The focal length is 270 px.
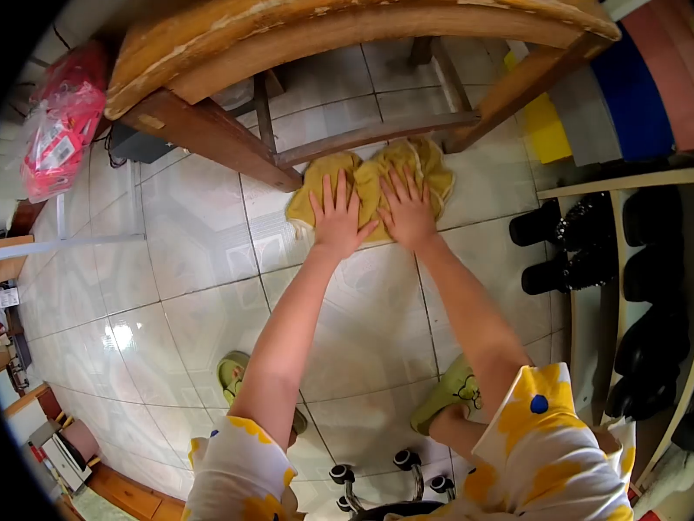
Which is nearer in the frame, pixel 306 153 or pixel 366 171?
pixel 306 153

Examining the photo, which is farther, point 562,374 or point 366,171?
point 366,171

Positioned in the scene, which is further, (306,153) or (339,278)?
(339,278)

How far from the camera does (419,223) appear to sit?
0.45 m

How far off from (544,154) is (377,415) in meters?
0.71

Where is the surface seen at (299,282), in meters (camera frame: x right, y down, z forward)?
(-0.063, 0.029, 0.351)

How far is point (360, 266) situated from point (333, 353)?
0.609 ft

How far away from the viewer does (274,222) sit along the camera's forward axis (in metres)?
0.50

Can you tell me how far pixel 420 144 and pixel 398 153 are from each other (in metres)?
0.05

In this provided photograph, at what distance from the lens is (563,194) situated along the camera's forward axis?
0.37 m

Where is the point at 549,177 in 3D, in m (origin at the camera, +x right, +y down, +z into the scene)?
(0.444, -0.188, 0.450)

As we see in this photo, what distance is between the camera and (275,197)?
1.633 feet

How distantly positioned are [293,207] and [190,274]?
286 mm

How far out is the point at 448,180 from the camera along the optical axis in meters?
0.46

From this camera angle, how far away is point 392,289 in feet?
1.64

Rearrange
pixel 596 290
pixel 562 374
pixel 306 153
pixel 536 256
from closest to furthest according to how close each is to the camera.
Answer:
pixel 562 374 → pixel 306 153 → pixel 596 290 → pixel 536 256

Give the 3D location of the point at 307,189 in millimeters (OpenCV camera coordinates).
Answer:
(-74, -129, 481)

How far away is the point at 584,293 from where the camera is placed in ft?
1.19

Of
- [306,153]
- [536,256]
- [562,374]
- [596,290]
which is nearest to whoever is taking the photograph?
[562,374]

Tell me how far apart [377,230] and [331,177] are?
128 millimetres

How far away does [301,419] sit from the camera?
536 mm

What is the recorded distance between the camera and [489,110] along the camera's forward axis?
25.8 cm

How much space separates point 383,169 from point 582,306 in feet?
1.57
